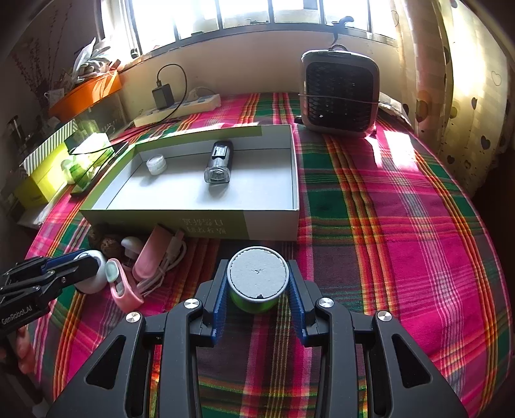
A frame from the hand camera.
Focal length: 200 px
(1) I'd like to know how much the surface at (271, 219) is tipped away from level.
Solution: about 89 degrees
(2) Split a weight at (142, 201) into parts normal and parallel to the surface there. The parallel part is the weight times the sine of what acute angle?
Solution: about 1 degree
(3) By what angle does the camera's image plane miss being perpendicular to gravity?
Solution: about 44 degrees
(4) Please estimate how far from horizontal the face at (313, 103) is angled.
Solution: about 88 degrees
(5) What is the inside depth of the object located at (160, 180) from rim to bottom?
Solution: about 3.5 cm
